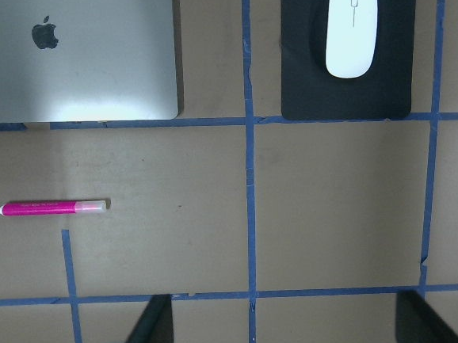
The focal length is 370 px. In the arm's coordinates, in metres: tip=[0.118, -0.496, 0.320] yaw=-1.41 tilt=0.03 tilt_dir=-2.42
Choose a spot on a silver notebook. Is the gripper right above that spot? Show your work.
Silver notebook: pixel (88, 53)
Going straight down, the gripper lands at: (260, 183)
Gap right in the image ≈ -0.204 m
Gap up in the image ≈ 0.165 m
Image right, in the arm's axes = (cos(yaw), sin(yaw)) = (cos(-1.41), sin(-1.41)) = (0.160, -0.987)
Image up, in the arm's axes = (-sin(yaw), cos(yaw)) = (0.987, 0.160)
Move = gap right × image right + gap up × image up = -0.204 × (0.160, -0.987) + 0.165 × (0.987, 0.160) = (0.130, 0.228) m
Goal = tip + move = (0.118, -0.496) + (0.130, 0.228) = (0.248, -0.268) m
Distance to move = √(0.130² + 0.228²) = 0.262 m
Lined up (within 0.02 m)? 0.262 ≥ 0.02, so no
